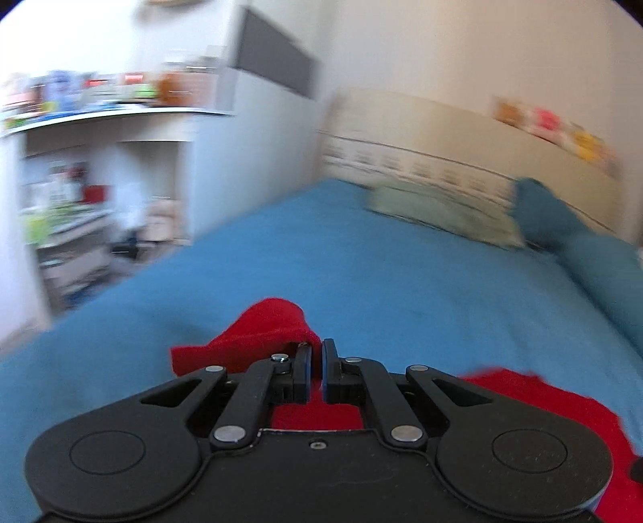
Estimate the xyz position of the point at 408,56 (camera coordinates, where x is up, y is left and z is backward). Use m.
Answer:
(1.267, -0.494, -1.257)

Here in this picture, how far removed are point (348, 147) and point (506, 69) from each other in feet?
3.508

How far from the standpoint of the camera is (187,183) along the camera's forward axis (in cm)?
70.7

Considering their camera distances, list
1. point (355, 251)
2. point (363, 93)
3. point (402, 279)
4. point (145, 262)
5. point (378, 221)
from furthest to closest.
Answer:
1. point (363, 93)
2. point (378, 221)
3. point (145, 262)
4. point (355, 251)
5. point (402, 279)

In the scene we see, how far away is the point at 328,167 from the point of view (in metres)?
1.519

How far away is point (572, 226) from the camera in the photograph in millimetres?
1014

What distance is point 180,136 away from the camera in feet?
2.143

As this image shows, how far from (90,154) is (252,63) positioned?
0.661 meters

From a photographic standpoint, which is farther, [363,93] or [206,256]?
[363,93]

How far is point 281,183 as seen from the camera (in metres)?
1.359

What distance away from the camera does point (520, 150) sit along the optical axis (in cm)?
114.7

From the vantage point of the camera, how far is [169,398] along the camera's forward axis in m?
0.076

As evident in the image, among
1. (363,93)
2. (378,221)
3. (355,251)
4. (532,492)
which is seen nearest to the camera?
(532,492)

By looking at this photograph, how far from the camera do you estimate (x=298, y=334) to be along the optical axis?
0.469ft

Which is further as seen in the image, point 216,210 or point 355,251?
point 216,210

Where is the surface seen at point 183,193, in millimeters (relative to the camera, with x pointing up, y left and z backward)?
(246, 384, -740)

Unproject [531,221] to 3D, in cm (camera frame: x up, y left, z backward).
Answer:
(28.3, -98.9, -111.1)

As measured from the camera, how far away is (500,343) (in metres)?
0.445

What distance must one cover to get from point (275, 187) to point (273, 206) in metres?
0.501

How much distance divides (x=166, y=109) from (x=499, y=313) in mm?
901

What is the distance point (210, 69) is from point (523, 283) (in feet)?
3.673

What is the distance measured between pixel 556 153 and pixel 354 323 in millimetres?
1546
